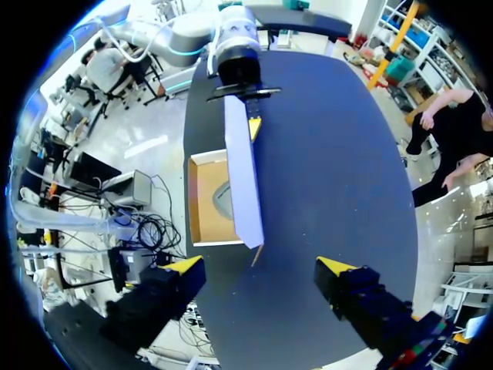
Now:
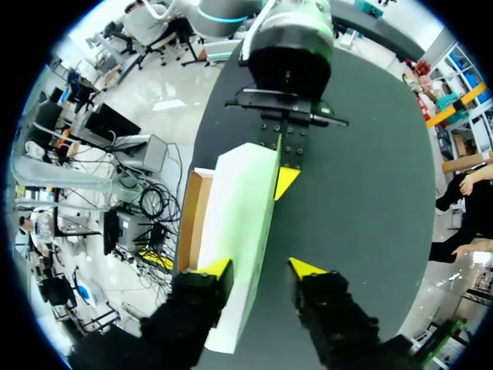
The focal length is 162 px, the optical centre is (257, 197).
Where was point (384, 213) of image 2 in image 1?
[344, 149]
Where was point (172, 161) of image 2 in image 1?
[160, 190]
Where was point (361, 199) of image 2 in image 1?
[320, 144]
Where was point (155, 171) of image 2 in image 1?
[146, 204]
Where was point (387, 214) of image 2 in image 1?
[347, 150]
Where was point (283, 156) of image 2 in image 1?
[249, 114]
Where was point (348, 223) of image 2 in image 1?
[316, 163]
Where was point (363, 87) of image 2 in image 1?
[297, 72]
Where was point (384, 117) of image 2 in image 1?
[320, 87]
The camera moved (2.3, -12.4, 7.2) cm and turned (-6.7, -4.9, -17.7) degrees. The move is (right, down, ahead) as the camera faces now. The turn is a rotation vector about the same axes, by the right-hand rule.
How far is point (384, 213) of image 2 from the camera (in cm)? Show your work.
Same point in image 1: (344, 149)
Lens distortion: too large to triangulate
Estimated depth ≈ 27.5 cm
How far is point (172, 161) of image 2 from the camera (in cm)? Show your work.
Same point in image 1: (160, 190)
Lens distortion: too large to triangulate
Estimated depth ≈ 100.6 cm
